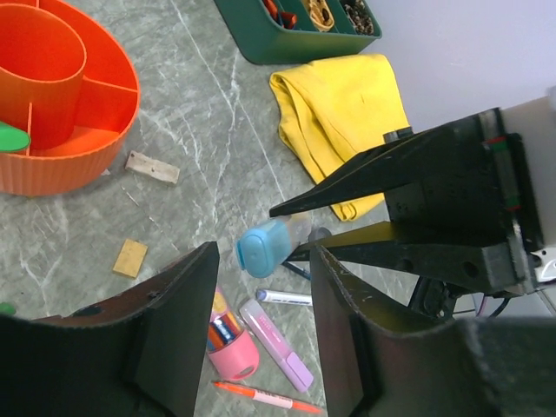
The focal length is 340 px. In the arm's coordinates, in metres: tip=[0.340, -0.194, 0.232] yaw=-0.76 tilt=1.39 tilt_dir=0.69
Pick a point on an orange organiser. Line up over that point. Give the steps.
Orange organiser: pixel (70, 84)
Where the gripper would land: (260, 252)
Error right in the image: about -0.102 m
Error up in the image: about 0.132 m
Image right, in the arm's axes = (cos(yaw), sin(yaw)) = (cos(-0.76), sin(-0.76)) = (0.725, -0.689)
Image up, in the arm's axes = (-sin(yaw), cos(yaw)) = (0.689, 0.725)
Move = error right * image right + error up * image up = -0.102 * (0.725, -0.689) + 0.132 * (0.689, 0.725) = (0.017, 0.166) m
Target = tip + move = (0.340, -0.194) + (0.017, 0.166) = (0.357, -0.028) m
Length of the move = sqrt(0.017^2 + 0.166^2) = 0.167 m
Lined up before moving (within 0.02 m)? 0.167 >= 0.02, so no
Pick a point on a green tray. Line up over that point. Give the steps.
Green tray: pixel (263, 43)
Where the gripper would land: (260, 252)
Error right in the image: about 0.084 m
Error up in the image: about 0.383 m
Image right, in the arm's axes = (cos(yaw), sin(yaw)) = (cos(-0.76), sin(-0.76)) = (0.725, -0.689)
Image up, in the arm's axes = (-sin(yaw), cos(yaw)) = (0.689, 0.725)
Move = error right * image right + error up * image up = 0.084 * (0.725, -0.689) + 0.383 * (0.689, 0.725) = (0.325, 0.220) m
Target = tip + move = (0.340, -0.194) + (0.325, 0.220) = (0.665, 0.026) m
Length of the move = sqrt(0.325^2 + 0.220^2) = 0.392 m
Lined up before moving (within 0.02 m)? 0.392 >= 0.02, so no
